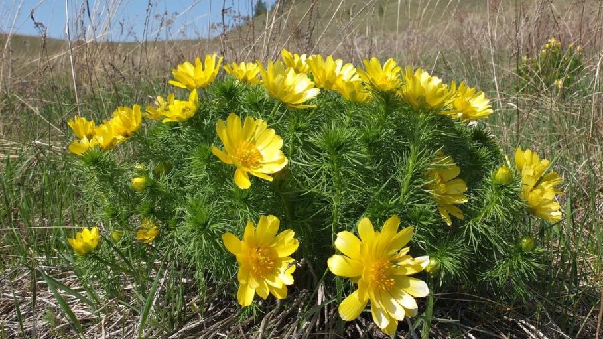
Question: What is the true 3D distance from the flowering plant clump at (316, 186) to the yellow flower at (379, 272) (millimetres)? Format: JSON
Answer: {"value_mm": 72}

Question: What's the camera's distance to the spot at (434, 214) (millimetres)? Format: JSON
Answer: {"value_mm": 443}

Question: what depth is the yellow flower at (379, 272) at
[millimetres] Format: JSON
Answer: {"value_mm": 388}

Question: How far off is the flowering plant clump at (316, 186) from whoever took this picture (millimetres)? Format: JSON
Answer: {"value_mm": 424}

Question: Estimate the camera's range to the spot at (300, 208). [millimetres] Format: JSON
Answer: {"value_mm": 434}

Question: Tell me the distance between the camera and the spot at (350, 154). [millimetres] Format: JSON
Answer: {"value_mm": 411}

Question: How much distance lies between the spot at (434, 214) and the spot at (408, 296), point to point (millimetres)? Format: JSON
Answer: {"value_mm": 69}

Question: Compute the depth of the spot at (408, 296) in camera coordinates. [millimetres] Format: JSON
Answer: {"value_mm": 396}

